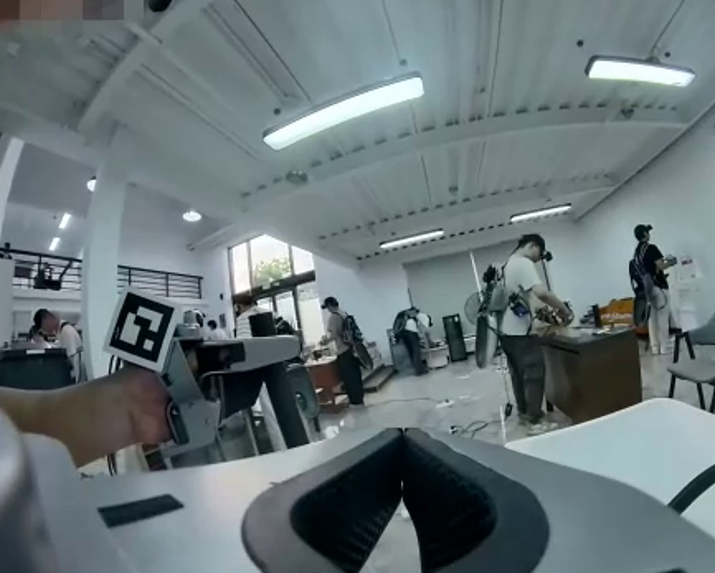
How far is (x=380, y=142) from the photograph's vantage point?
8.052ft

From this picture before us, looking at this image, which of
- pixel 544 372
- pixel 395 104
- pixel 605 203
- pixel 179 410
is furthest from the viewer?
pixel 605 203

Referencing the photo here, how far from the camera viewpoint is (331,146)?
2.443 metres

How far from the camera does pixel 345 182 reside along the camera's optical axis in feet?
10.338

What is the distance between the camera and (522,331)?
160.7 cm

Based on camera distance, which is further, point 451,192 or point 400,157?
point 451,192

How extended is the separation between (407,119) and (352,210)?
1.904 meters

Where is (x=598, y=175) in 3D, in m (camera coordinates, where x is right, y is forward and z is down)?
(4.195, 3.057, -2.132)

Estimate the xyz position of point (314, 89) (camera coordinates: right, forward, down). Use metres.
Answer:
(-0.388, 1.743, -1.548)

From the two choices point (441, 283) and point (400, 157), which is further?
point (441, 283)

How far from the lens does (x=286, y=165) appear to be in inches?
104.40

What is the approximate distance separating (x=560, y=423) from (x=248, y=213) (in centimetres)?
404.0

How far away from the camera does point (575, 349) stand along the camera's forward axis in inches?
48.19

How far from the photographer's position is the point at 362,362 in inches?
136.15

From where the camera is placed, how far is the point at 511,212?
164.41 inches

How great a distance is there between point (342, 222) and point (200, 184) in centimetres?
231.2

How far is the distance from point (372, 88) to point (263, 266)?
4.519 metres

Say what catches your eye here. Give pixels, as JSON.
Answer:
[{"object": "spout", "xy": [705, 486]}]
